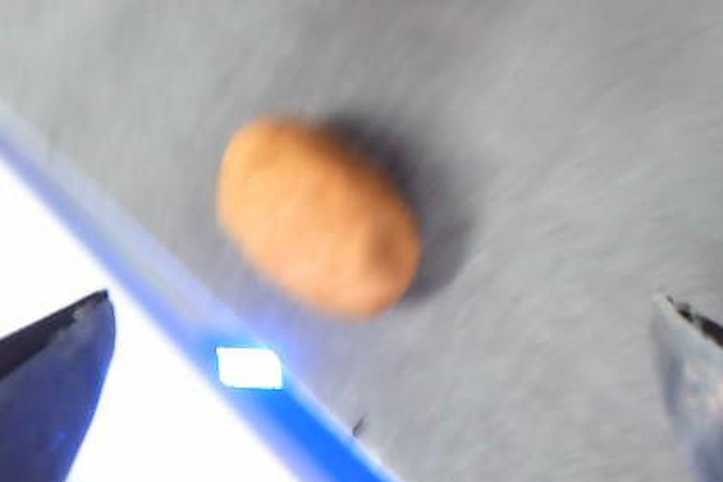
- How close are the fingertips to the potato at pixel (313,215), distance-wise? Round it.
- 15 centimetres
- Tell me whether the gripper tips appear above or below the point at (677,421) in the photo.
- above
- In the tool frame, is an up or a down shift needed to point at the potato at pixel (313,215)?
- down
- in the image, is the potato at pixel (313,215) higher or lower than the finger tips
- higher
